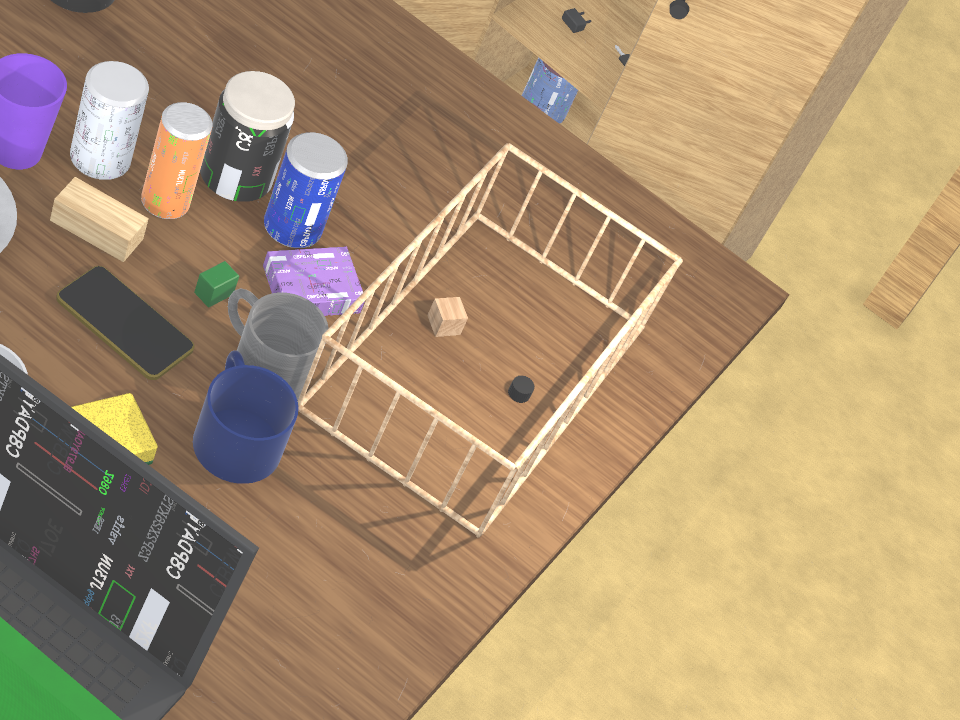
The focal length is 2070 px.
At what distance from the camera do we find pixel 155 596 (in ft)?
6.041

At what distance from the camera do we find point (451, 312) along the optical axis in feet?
7.307

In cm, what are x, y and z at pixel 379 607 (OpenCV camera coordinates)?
(-9.8, 24.1, 200.8)

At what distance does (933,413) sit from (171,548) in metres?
1.810

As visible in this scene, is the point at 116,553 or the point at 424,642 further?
the point at 424,642

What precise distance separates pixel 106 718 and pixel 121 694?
0.389m

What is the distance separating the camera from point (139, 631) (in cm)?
187.3

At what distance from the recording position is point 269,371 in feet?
6.714

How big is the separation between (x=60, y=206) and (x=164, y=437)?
0.941ft

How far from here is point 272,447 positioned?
2012 mm

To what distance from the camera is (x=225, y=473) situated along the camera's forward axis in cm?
203.5

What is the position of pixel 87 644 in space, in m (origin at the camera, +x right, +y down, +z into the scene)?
(-0.356, 0.258, 1.875)

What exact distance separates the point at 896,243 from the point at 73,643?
2.034 meters

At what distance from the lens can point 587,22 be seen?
3250 millimetres

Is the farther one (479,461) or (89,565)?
(479,461)

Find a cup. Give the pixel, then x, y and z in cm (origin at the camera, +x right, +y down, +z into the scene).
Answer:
[27,107], at (-46.5, -25.9, 212.1)

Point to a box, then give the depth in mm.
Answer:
[315, 277], 2205 mm

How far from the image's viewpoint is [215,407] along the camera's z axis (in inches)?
81.74
